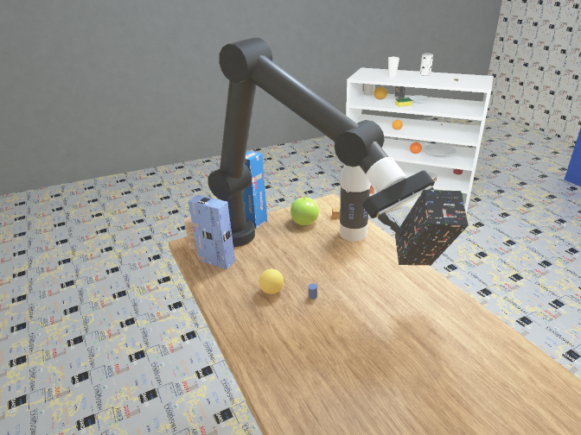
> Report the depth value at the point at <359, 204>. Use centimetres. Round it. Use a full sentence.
The distance from the camera to the point at <359, 204> is 112 cm.
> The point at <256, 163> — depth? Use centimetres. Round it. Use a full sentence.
The point at <256, 163> lies at roughly 116 cm from the camera.
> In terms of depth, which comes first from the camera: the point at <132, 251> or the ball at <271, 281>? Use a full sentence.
Between the point at <132, 251> and the ball at <271, 281>, the lens is nearest to the ball at <271, 281>.
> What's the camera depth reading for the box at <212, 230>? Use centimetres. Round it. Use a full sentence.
The distance between the camera and the box at <212, 230> comes out to 105 cm.
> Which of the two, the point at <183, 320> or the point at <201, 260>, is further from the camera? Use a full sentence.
Comparing the point at <201, 260> and the point at <183, 320>, the more distant object is the point at <183, 320>.
